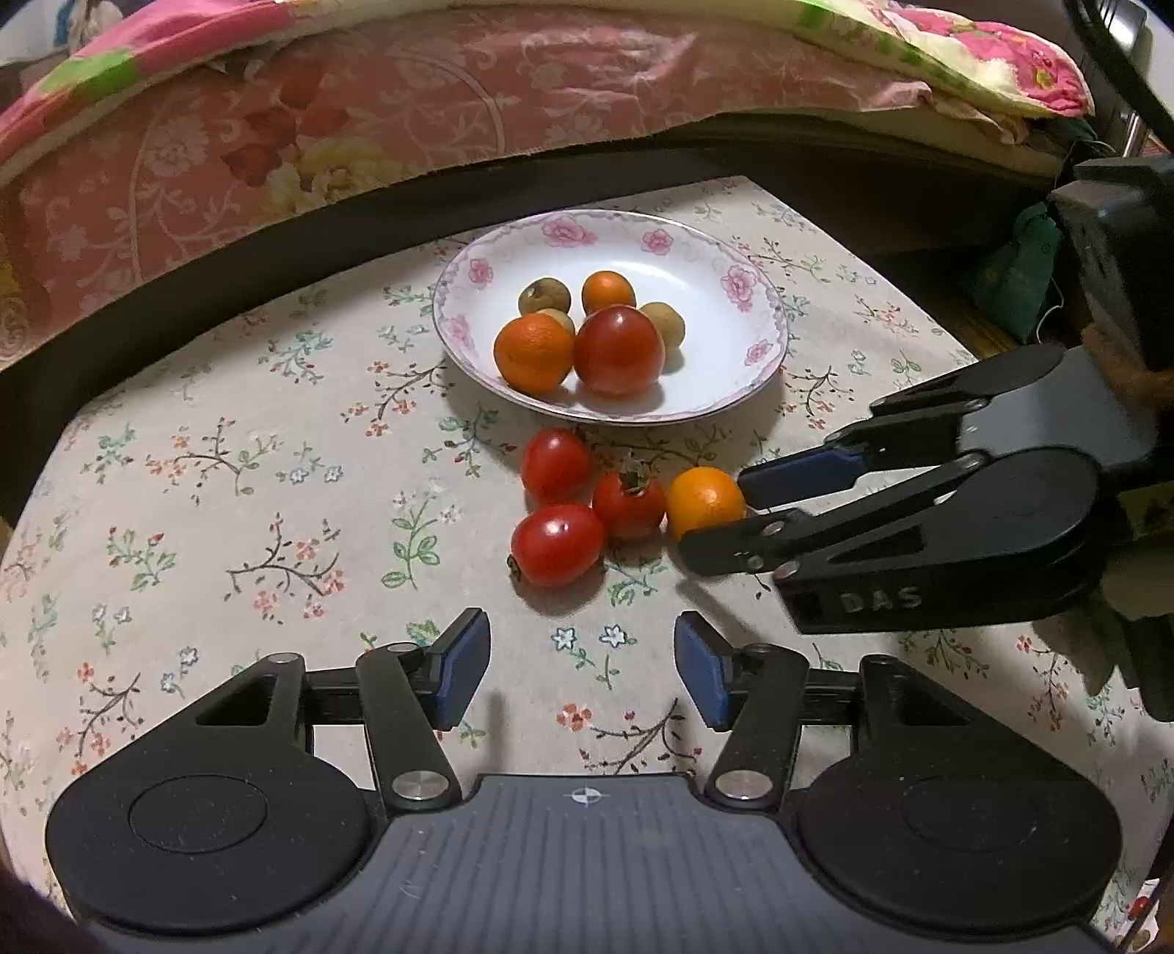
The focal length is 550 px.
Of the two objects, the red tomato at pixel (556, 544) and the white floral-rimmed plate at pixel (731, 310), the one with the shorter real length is the red tomato.
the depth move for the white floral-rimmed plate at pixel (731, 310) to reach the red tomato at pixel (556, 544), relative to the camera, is closer
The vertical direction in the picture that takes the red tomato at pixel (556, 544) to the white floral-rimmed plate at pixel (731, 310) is up.
